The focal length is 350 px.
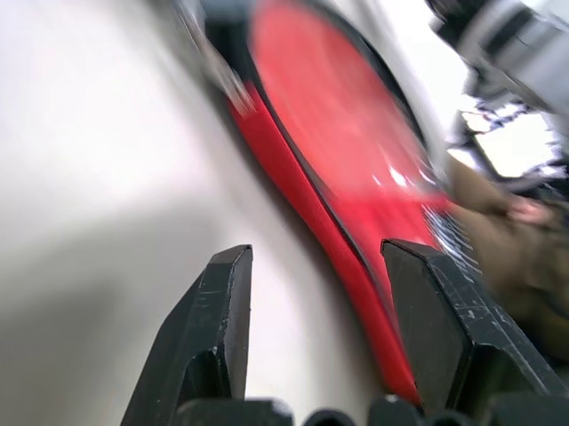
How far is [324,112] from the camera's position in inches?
7.96

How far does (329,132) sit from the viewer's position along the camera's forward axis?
7.66 inches

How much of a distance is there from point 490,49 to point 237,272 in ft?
0.99

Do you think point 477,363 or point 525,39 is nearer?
point 477,363

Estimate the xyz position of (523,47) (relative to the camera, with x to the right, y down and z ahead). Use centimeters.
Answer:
(18.1, -13.1, 26.3)

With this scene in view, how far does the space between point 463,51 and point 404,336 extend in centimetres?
30.1

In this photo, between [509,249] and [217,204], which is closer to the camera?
[217,204]

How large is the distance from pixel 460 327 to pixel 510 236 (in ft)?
3.28

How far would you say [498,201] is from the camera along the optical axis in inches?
37.25

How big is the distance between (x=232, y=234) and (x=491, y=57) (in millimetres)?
266

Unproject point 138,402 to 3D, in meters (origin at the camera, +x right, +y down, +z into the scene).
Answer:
(-0.024, 0.031, 0.057)

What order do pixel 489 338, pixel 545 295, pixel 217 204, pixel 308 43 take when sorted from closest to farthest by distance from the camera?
pixel 489 338 → pixel 217 204 → pixel 308 43 → pixel 545 295

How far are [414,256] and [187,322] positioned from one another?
0.05 m

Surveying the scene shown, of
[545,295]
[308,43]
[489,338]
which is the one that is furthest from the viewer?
[545,295]

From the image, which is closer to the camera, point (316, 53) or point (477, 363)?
point (477, 363)

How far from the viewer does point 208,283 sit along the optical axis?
0.248 feet

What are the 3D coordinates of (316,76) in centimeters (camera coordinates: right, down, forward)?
(1.9, -8.6, 21.2)

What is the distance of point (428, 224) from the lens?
0.24 meters

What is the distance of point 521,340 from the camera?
60 mm

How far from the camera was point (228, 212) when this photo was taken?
0.524ft

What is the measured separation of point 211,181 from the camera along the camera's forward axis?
16.0 cm

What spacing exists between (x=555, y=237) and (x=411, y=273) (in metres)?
1.07

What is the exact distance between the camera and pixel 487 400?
0.06 meters
